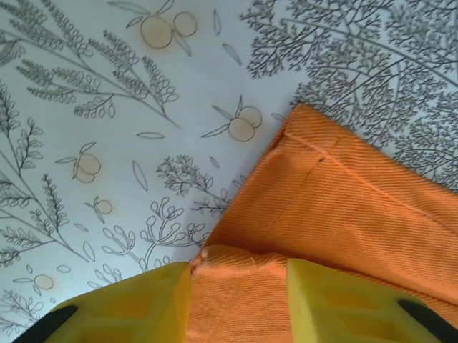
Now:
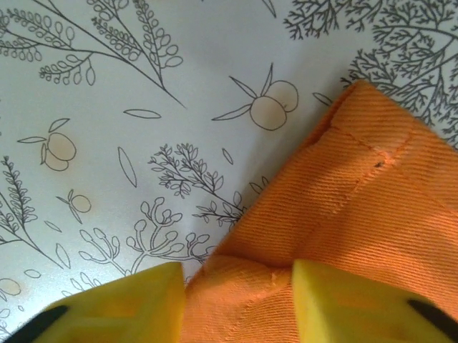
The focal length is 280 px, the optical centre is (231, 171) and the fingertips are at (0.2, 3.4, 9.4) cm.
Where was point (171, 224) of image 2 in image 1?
[175, 217]
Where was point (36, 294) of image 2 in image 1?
[66, 286]
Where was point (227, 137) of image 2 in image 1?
[213, 148]
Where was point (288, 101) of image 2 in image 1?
[255, 120]
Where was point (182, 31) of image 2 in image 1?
[177, 77]
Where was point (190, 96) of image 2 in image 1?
[185, 121]
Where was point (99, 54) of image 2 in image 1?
[118, 95]
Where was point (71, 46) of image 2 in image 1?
[97, 91]
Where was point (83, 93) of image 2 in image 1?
[106, 123]
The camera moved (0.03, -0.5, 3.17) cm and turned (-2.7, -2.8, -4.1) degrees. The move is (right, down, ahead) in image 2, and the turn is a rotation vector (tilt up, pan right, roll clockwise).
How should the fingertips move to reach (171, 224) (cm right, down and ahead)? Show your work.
In image 1: (175, 217)
Lens distortion: small
Corrected for the turn = (175, 217) rotated by (2.7, 2.8, 4.1) degrees = (187, 200)
Parallax in y = 200 − 224 = -24 px
Pixels from centre = 200 − 171 = 29 px
Depth = (focal length × move down − pixels from centre × move ahead) / parallax = (280 × (-0.5) − 29 × 3.17) / (-24) = (-140 − 91.93) / (-24) = -231.93 / (-24) = 9.7 cm
Right of the camera = (x − centre x) × depth / focal length = (171 − 231) × 9.7 / 280 = -2.1 cm
Down from the camera = (y − centre y) × depth / focal length = (224 − 171) × 9.7 / 280 = 1.8 cm
From the fingertips = (right, down, depth) − fingertips = (-2.1, 1.8, 9.7) − (0.2, 3.4, 9.4) = (-2.3, -1.6, 0.3) cm
Between the fingers? maybe
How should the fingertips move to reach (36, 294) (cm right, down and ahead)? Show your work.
In image 1: (66, 286)
Lens distortion: small
Corrected for the turn = (66, 286) rotated by (2.7, 2.8, 4.1) degrees = (80, 257)
Parallax in x = 80 − 36 = 44 px
Pixels from centre = 80 − 231 = -151 px
Depth = (focal length × move right − pixels from centre × move ahead) / parallax = (280 × 0.03 − (-151) × 3.17) / 44 = (8.4 − (-478.67)) / 44 = 487.07 / 44 = 11.1 cm
Right of the camera ≈ -7.9 cm
Down from the camera ≈ 4.9 cm
From the fingertips = (right, down, depth) − fingertips = (-7.9, 4.9, 11.1) − (0.2, 3.4, 9.4) = (-8.1, 1.5, 1.7) cm
Between the fingers? no
